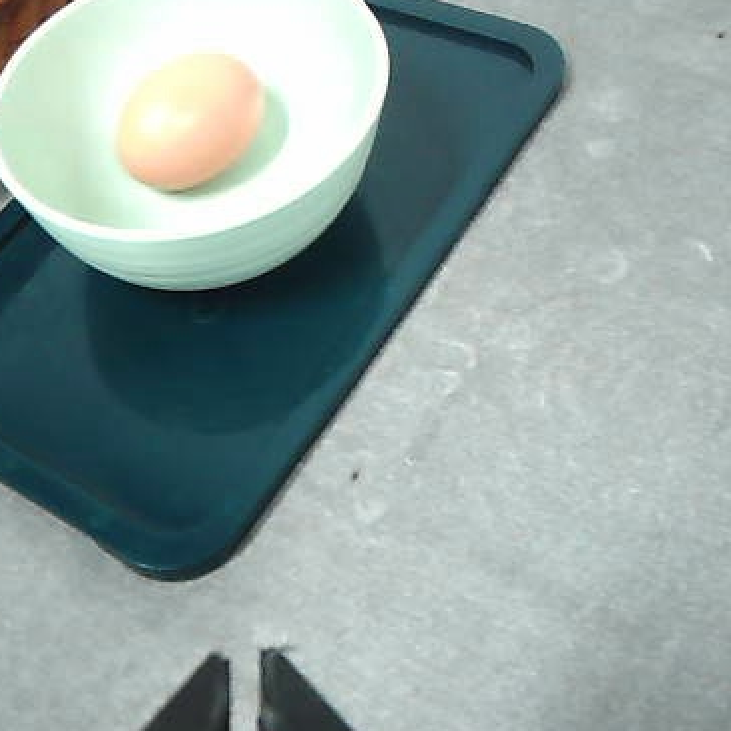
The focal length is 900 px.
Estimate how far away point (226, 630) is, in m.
0.271
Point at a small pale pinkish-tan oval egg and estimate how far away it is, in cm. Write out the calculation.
Location: (190, 120)
Opposite edges: (133, 177), (246, 65)
Size in the image = sqrt((246 - 133)^2 + (177 - 65)^2) = 159 px
Physical size: about 5.8 cm
Depth = focal length * physical size / size in the image = 900 * 5.8 / 159 = 32.8 cm
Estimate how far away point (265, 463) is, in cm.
28.8
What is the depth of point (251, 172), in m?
0.343
